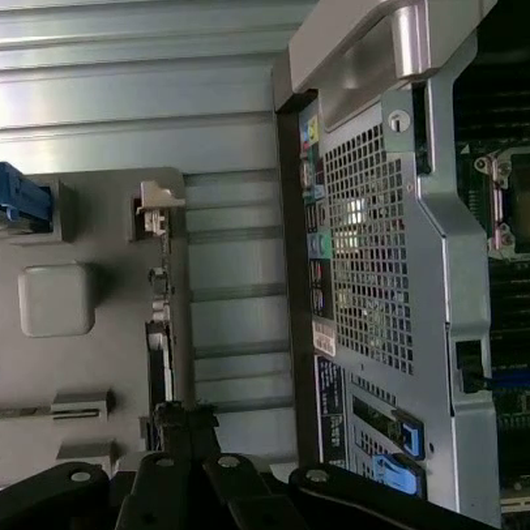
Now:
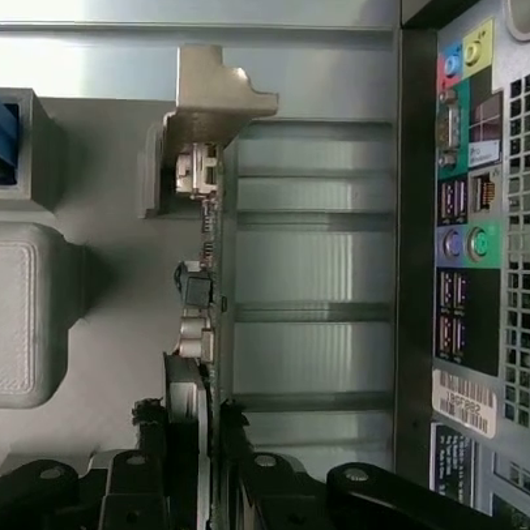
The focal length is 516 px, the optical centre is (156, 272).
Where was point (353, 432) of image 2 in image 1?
[271, 366]
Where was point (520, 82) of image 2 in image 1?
[328, 154]
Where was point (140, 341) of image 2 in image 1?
[132, 318]
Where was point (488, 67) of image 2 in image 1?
[317, 142]
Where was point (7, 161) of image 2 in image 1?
[46, 219]
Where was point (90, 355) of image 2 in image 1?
[102, 330]
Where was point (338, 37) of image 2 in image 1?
[241, 118]
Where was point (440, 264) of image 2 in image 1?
[310, 256]
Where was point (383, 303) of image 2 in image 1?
[280, 283]
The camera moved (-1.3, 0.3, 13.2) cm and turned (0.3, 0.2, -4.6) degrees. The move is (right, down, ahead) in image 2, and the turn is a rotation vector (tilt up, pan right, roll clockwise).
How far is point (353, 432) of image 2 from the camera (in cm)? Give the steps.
Same point in image 1: (271, 366)
Lens distortion: small
With the camera's turn undone = (271, 366) rotated by (-0.3, -0.2, 4.6) degrees = (261, 378)
Shift in x = 261 - 353 = -92 px
Pixels from centre = 261 - 156 = 105 px
Depth = (focal length × move right - pixels from centre × move ahead) / shift = (516 × (-1.3) - 105 × 13.2) / (-92) = (-670.8 - 1386) / (-92) = -2056.8 / (-92) = 22.4 cm
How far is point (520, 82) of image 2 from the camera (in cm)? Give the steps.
Same point in image 1: (328, 154)
Lens distortion: small
With the camera's turn undone = (328, 154) rotated by (-0.3, -0.2, 4.6) degrees = (335, 171)
Shift in x = 335 - 520 = -185 px
Pixels from centre = 335 - 156 = 179 px
Depth = (focal length × move right - pixels from centre × move ahead) / shift = (516 × (-1.3) - 179 × 13.2) / (-185) = (-670.8 - 2362.8) / (-185) = -3033.6 / (-185) = 16.4 cm
